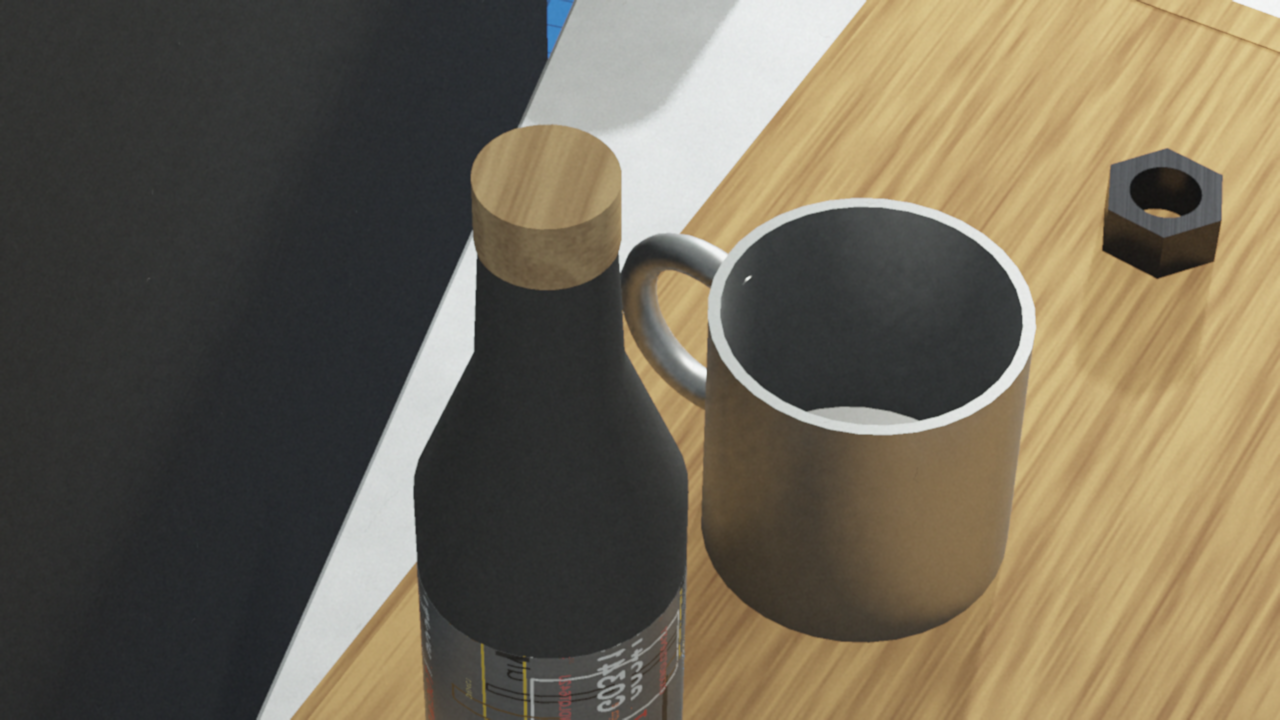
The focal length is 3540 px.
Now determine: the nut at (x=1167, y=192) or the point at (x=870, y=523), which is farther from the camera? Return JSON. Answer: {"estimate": "nut at (x=1167, y=192)"}
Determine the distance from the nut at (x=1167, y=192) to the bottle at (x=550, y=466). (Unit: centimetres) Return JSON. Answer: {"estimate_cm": 34.0}
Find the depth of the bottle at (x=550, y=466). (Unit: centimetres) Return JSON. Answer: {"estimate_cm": 73.5}
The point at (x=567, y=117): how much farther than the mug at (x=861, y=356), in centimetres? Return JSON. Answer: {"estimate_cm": 54.4}
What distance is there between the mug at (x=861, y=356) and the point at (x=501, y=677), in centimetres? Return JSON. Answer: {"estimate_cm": 21.2}
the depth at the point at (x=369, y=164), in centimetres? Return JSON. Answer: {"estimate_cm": 155.5}
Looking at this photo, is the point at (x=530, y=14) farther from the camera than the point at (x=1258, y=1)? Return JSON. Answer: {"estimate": true}
